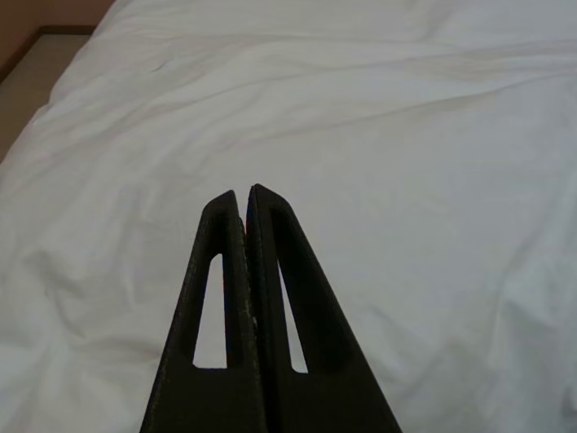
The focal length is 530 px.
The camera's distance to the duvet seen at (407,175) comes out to 35.6 cm.
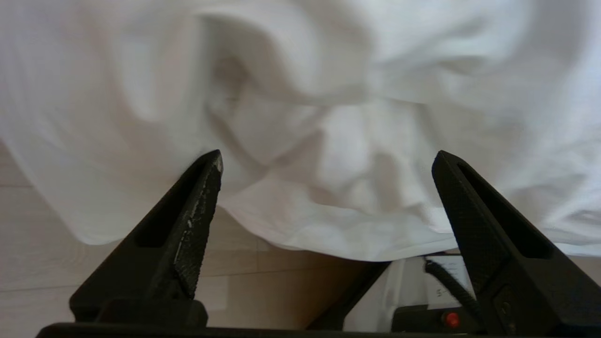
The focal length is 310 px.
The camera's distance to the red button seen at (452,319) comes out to 55.6 cm.
